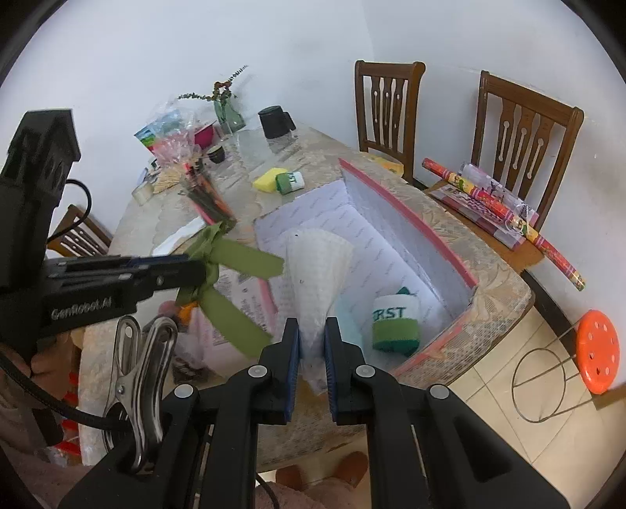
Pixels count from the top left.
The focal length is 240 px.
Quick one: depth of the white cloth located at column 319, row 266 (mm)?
121 millimetres.
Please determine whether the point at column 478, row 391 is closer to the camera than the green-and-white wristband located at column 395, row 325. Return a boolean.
false
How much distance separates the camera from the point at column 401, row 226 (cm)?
It's roughly 26.7 centimetres from the lens.
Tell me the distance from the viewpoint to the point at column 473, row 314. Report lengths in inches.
Looks like 9.1 inches.
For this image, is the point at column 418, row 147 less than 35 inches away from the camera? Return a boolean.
false
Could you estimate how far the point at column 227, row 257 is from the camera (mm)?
Around 182 millimetres.
